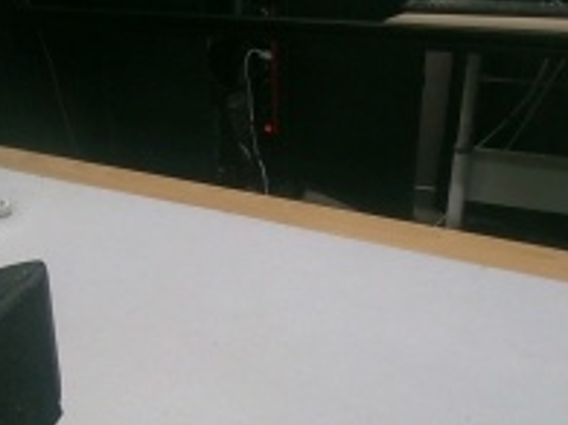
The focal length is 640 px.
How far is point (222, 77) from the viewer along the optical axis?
6.170 feet

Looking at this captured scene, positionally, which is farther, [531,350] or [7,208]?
[7,208]

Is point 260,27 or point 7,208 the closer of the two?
point 7,208

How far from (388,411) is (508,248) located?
0.242 meters

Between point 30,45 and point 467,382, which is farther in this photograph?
point 30,45

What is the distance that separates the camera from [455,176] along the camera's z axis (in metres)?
1.781

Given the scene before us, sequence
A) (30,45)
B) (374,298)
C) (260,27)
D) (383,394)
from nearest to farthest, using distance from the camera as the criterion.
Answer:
(383,394), (374,298), (260,27), (30,45)

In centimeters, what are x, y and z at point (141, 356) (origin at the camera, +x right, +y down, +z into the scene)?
(-7.4, 7.5, 32.4)

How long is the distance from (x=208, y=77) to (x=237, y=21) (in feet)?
1.807

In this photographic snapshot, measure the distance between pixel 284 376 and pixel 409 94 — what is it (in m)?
1.893

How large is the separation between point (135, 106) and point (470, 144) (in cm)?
90.6

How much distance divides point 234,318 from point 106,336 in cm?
7.2

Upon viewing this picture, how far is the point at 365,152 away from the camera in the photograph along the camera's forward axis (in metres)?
2.237

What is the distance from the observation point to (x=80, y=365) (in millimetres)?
315

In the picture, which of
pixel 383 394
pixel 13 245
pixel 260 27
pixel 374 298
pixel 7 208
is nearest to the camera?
pixel 383 394

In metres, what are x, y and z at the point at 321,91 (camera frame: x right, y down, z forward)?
(0.132, -0.422, 2.249)

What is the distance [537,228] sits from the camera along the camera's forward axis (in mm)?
2141

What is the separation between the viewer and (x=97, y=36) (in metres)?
1.603

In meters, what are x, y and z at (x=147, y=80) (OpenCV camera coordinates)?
(-0.360, -0.347, 1.678)

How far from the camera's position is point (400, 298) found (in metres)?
0.388

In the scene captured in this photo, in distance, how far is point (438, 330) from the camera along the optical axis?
1.155 feet

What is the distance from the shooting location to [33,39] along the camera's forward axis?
5.013 ft

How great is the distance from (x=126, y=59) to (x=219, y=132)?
354 millimetres
